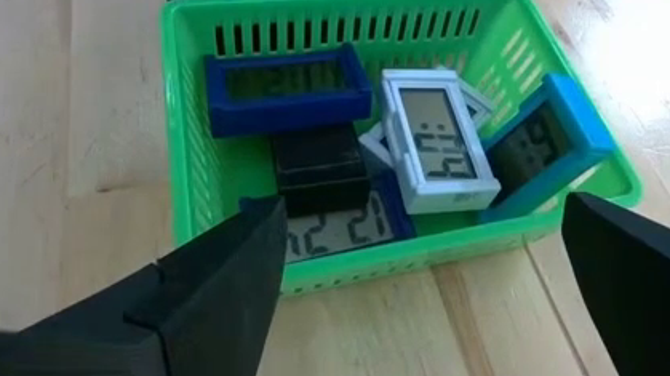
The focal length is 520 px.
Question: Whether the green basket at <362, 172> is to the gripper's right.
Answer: no

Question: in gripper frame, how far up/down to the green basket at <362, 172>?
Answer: 1.0 in down.

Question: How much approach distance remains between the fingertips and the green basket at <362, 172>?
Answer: 3.1 in.

